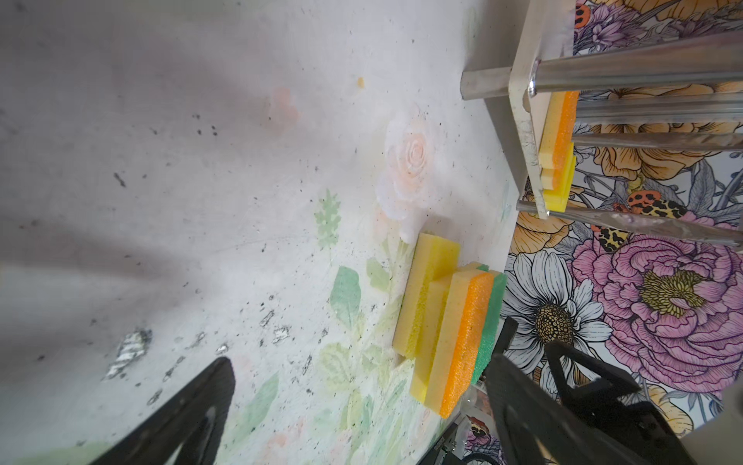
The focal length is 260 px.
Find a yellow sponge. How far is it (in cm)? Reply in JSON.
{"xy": [437, 252], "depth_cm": 25.4}
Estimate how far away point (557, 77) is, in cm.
22.0
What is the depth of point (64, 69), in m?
0.074
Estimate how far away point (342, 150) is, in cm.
16.2
